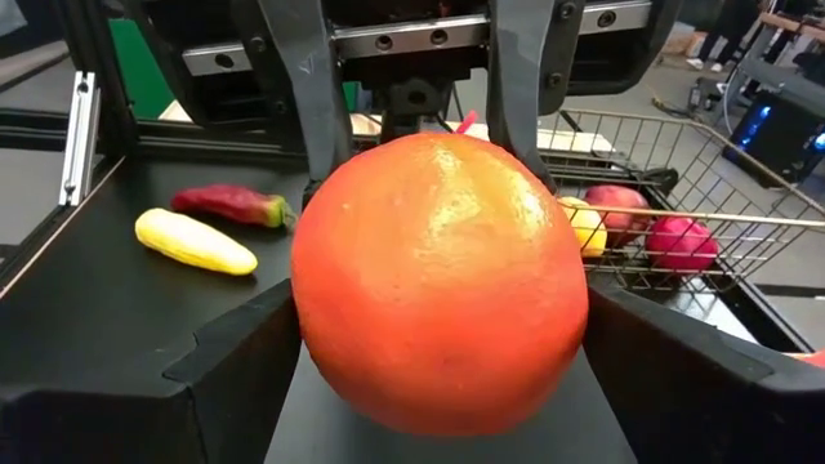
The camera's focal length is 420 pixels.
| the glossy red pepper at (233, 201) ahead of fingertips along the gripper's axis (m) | 0.33 |
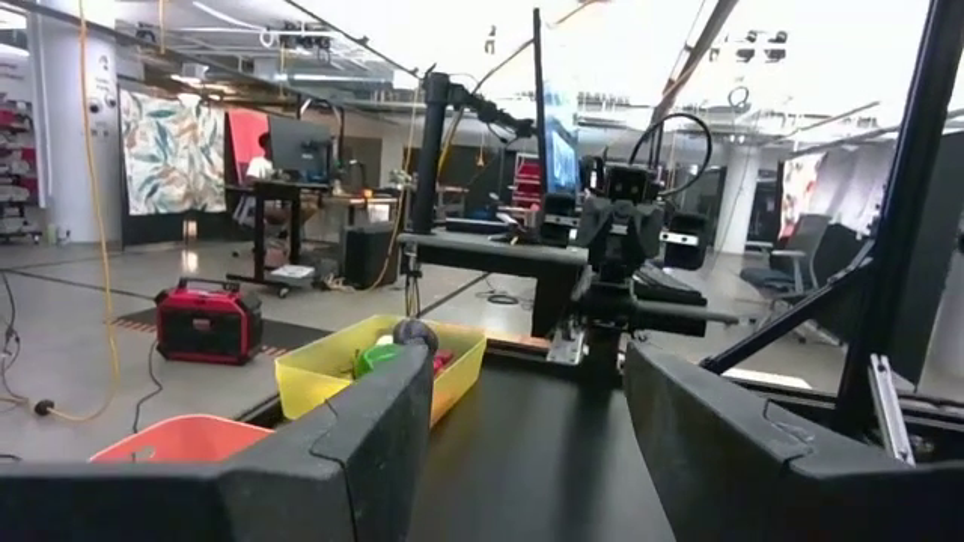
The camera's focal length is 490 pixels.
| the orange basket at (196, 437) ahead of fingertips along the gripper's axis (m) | 0.25 |
